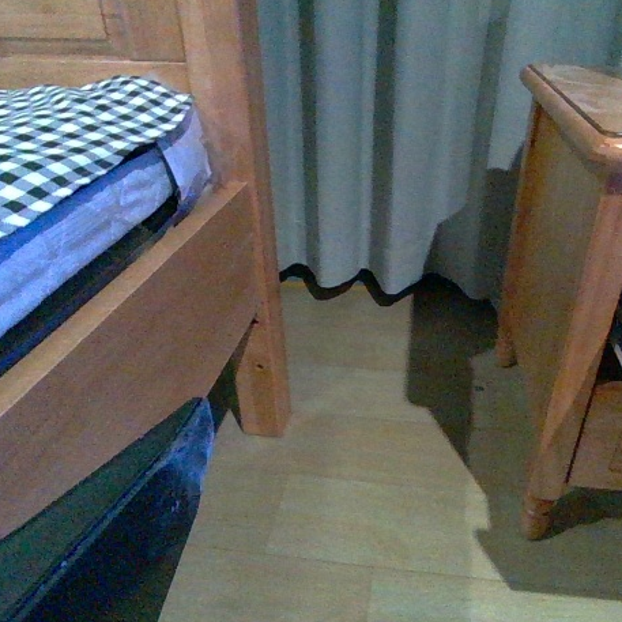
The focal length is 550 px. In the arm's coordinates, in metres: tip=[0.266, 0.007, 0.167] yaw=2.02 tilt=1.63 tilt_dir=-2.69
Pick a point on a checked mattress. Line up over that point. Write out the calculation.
Checked mattress: at (38, 136)
Spot straight below the gripper: below the image
Offset right in the image ≈ -0.239 m
Offset up in the image ≈ 0.297 m
Image right, in the arm's axes = (cos(yaw), sin(yaw)) = (cos(2.02), sin(2.02)) = (-0.434, 0.901)
Image up, in the arm's axes = (-sin(yaw), cos(yaw)) = (-0.901, -0.434)
Move = offset right × image right + offset up × image up = -0.239 × (-0.434, 0.901) + 0.297 × (-0.901, -0.434) = (-0.164, -0.344) m
Goal = tip + move = (0.266, 0.007) + (-0.164, -0.344) = (0.102, -0.337) m
Distance to move = √((-0.164)² + (-0.344)²) = 0.381 m
Lined up before the move (within 0.02 m)? 0.381 ≥ 0.02, so no
